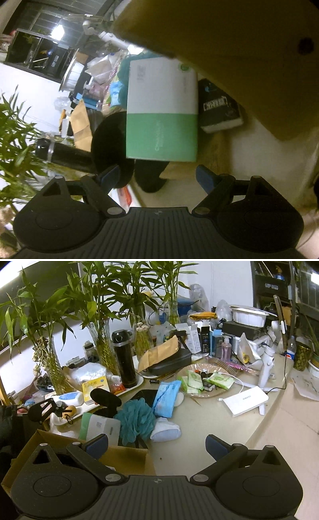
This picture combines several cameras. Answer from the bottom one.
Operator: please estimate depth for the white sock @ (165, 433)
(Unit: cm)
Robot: 37.8 cm
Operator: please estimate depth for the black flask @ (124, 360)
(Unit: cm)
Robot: 54.9 cm
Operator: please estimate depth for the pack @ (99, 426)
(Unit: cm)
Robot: 32.2 cm
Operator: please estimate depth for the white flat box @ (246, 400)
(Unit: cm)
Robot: 43.2 cm
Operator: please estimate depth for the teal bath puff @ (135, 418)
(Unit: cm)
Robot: 34.1 cm
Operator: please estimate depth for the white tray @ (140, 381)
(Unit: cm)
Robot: 62.7 cm
